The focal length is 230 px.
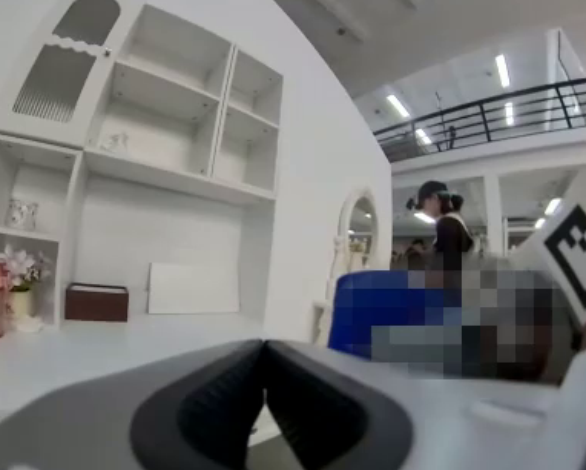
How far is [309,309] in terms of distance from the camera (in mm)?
1438

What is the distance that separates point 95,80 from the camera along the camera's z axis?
44.7cm

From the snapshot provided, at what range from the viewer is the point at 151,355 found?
465mm

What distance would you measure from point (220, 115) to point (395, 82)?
5625 millimetres

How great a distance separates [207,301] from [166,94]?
87.7cm

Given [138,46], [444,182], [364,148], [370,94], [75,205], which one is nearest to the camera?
[75,205]

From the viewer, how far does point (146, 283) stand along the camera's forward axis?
78.5cm

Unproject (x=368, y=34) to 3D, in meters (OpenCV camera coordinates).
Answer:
(1.819, -4.347, 4.013)

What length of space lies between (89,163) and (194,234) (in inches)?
19.74

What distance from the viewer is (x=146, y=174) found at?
0.678 meters

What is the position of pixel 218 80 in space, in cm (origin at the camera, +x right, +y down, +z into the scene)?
(-29.7, -65.0, 81.4)

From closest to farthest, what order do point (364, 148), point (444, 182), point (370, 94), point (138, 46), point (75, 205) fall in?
point (75, 205) < point (138, 46) < point (364, 148) < point (444, 182) < point (370, 94)

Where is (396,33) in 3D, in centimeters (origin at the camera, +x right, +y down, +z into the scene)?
(238.3, -426.3, 381.3)

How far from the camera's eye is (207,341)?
63.4 cm

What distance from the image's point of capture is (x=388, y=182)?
237.0cm

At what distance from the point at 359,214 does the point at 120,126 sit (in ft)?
5.713

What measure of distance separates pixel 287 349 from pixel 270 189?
2.906 feet

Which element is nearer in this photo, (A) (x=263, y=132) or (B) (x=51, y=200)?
(B) (x=51, y=200)

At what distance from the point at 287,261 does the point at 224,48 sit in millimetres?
1131

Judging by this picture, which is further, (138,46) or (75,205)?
(138,46)

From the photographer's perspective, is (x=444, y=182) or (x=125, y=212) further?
(x=444, y=182)

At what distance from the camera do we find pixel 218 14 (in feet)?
3.176

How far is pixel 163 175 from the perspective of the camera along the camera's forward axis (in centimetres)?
68.9
